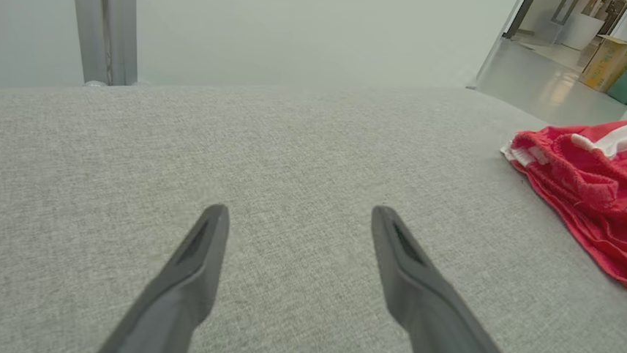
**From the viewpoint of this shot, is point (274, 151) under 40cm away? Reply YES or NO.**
YES

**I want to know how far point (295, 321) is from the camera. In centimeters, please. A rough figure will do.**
about 14cm

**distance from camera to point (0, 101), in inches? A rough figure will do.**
about 9in

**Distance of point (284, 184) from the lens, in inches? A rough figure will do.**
about 8in

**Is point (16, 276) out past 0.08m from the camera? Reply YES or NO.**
YES

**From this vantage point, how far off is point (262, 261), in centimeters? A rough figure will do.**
about 16cm

